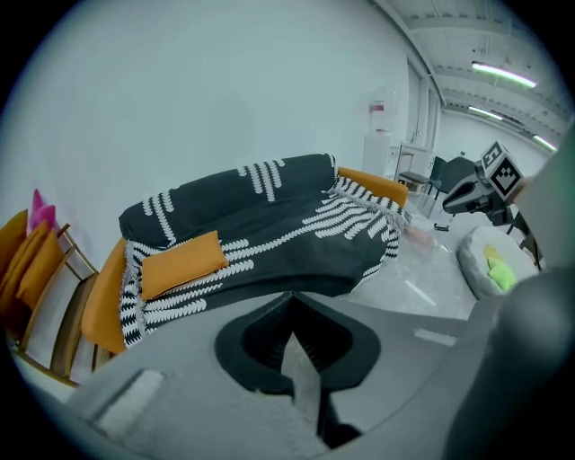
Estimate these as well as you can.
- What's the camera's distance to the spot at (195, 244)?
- The depth is 474 mm.
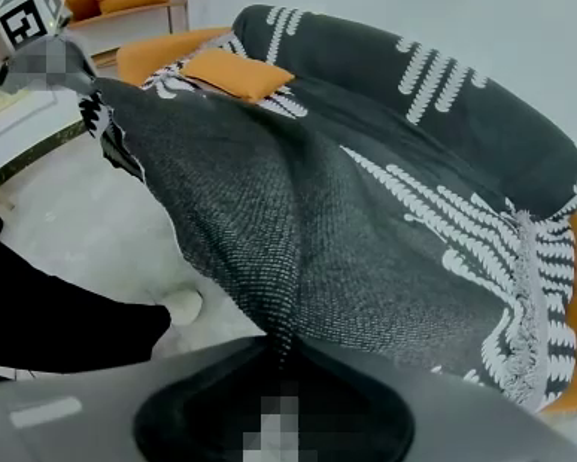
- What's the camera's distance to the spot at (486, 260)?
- The depth is 369 mm.
